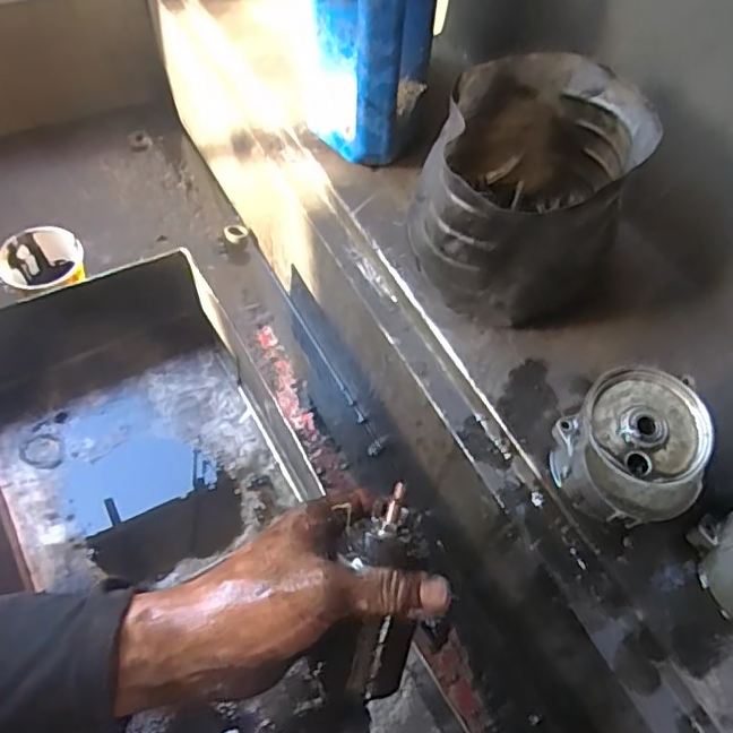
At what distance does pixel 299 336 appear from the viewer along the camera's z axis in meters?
0.88

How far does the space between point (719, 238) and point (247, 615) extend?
470 mm

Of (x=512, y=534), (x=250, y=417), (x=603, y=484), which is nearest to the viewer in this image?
(x=603, y=484)

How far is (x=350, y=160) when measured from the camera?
660 mm

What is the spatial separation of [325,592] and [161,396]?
19.11 inches

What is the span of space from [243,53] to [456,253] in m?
0.44

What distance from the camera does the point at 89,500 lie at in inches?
26.92

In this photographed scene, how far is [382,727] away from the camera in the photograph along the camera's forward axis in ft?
1.85

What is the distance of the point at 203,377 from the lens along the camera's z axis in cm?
76.5

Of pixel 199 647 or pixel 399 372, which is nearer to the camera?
pixel 199 647

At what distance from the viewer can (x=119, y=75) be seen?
0.95 m

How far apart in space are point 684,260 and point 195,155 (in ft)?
2.22

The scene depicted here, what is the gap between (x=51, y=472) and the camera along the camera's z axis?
27.39 inches

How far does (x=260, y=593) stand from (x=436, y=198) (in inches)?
12.75

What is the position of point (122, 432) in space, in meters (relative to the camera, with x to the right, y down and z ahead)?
(-0.265, 0.072, 0.732)

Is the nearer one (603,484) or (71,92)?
(603,484)

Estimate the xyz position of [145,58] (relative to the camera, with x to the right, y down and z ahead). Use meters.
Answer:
(-0.306, -0.426, 0.930)

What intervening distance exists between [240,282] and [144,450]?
9.92 inches

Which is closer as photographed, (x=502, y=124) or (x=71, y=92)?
(x=502, y=124)

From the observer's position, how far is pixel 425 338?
2.000ft

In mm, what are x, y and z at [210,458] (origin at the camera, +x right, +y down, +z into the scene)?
(-165, 98, 713)

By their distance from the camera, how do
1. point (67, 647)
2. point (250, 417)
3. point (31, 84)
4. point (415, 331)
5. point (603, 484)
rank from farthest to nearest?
point (31, 84), point (250, 417), point (415, 331), point (603, 484), point (67, 647)

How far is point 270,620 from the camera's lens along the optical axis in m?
0.31
